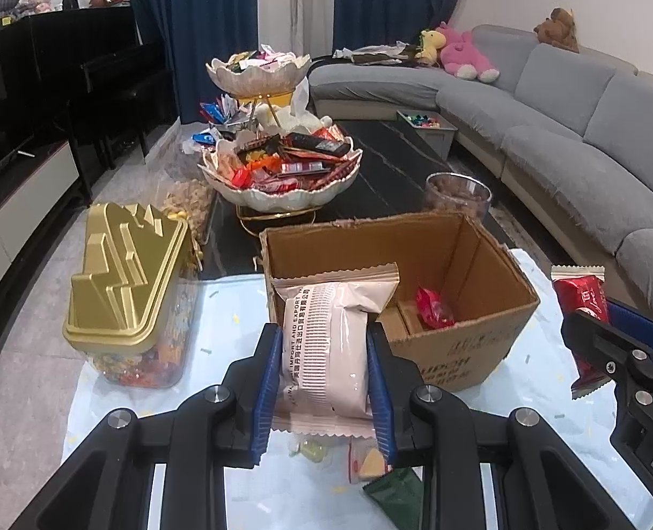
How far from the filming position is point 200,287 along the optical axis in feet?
1.51

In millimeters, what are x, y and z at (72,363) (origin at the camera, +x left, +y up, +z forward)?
(768, -312, 753)

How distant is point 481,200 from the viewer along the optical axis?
42.3cm

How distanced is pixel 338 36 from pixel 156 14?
1443 millimetres

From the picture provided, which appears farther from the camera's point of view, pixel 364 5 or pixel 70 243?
pixel 364 5

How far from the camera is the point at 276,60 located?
0.47 m

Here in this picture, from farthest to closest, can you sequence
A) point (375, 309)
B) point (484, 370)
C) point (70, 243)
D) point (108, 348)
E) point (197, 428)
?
point (70, 243), point (484, 370), point (108, 348), point (375, 309), point (197, 428)

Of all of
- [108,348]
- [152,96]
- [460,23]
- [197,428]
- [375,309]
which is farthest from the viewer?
[460,23]

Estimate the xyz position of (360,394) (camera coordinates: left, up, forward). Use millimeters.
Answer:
(-11, -40, 97)

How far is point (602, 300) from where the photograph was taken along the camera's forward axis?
11.5 centimetres

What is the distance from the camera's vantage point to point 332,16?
2.01 meters

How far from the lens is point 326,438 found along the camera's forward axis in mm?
308

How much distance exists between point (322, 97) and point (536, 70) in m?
1.37

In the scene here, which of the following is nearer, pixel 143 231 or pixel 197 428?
pixel 197 428

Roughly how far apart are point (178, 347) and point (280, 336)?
11.56 inches

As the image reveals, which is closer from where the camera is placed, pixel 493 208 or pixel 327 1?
pixel 493 208

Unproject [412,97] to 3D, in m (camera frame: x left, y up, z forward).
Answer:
(-0.505, 0.966, 1.699)

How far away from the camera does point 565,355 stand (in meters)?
0.36

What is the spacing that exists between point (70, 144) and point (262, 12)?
5.304 ft

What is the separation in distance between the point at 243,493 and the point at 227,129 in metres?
0.81

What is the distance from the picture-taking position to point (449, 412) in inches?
2.68

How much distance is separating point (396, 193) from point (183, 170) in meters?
0.43

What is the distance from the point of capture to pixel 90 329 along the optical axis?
10.71 inches
